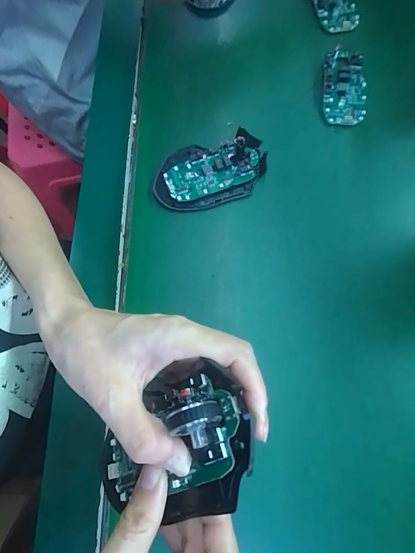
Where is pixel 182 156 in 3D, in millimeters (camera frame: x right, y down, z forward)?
(-27, -126, 296)

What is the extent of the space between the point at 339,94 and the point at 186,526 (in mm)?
402

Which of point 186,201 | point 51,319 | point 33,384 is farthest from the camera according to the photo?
point 186,201

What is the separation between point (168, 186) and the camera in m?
0.283

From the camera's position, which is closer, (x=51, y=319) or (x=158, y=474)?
(x=158, y=474)

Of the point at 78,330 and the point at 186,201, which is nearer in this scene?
the point at 78,330

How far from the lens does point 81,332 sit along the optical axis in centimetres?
15.3

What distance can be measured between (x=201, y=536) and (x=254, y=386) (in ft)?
0.255

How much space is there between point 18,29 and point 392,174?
57.4 centimetres

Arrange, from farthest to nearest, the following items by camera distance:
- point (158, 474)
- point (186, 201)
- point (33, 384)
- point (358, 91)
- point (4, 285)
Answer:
point (358, 91) → point (186, 201) → point (33, 384) → point (4, 285) → point (158, 474)

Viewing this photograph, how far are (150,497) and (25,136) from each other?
80.7cm

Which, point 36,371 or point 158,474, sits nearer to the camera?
point 158,474

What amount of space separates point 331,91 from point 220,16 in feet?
0.569

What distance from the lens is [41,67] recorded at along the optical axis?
445mm

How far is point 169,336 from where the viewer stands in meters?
0.144

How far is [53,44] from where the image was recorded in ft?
1.404

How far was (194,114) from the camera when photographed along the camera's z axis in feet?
1.557

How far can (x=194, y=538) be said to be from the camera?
13.3cm

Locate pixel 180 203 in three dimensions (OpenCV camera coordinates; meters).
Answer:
(-0.029, -0.074, 0.282)

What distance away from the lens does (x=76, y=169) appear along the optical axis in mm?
652

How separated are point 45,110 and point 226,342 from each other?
0.576m

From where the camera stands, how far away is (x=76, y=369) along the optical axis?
141 mm

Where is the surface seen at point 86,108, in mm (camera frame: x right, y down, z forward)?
(-216, -297, 489)
